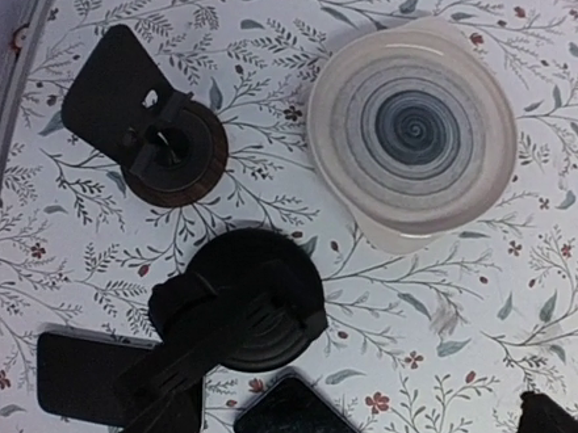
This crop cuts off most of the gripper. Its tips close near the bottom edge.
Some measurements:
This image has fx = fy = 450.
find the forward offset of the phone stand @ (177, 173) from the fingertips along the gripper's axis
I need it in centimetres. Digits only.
25.0
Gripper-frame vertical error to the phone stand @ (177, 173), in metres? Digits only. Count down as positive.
0.043
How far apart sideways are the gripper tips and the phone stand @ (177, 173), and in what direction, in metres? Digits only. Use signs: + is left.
0.141
